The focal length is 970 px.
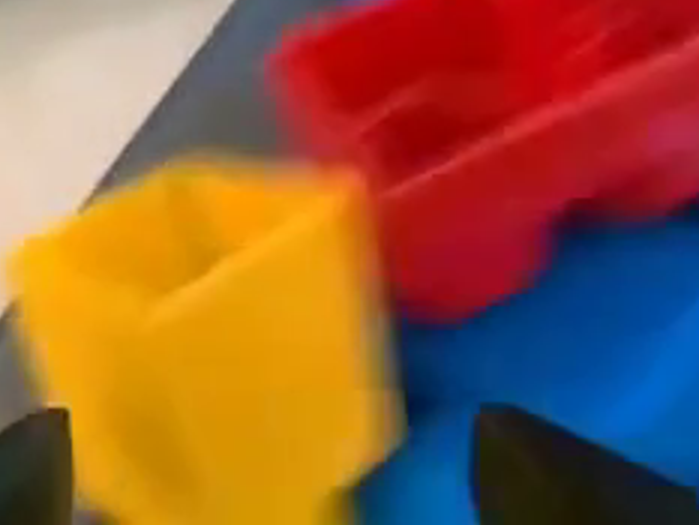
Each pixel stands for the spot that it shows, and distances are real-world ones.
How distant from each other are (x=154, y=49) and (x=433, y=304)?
0.377 ft

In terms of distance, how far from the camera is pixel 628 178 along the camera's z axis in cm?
13.5

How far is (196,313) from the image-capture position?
0.102 meters

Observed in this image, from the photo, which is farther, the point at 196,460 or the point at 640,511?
the point at 196,460

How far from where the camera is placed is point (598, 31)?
0.133 m

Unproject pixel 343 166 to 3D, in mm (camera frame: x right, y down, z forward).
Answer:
(-1, -12, 120)

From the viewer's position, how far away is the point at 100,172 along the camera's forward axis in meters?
0.210

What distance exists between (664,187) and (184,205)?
2.55 inches

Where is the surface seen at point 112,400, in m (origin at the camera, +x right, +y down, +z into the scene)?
(-0.028, 0.016, 0.111)

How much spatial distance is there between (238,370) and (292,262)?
0.013 m

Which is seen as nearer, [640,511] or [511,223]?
[640,511]

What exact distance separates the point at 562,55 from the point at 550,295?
3.2cm

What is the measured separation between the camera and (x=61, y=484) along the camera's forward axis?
3.69 inches

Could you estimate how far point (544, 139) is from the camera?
121 millimetres

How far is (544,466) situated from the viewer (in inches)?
3.62

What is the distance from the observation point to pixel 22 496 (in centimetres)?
8.0

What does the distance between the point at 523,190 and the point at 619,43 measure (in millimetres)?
25

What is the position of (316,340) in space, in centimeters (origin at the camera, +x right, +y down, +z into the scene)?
(-0.4, 0.9, 11.0)

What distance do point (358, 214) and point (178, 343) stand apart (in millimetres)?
26

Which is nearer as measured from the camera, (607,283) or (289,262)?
(289,262)

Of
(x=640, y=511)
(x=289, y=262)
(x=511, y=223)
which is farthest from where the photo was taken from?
(x=511, y=223)

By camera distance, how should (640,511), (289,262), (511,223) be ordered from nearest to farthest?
(640,511) < (289,262) < (511,223)

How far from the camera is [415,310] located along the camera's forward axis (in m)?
0.131
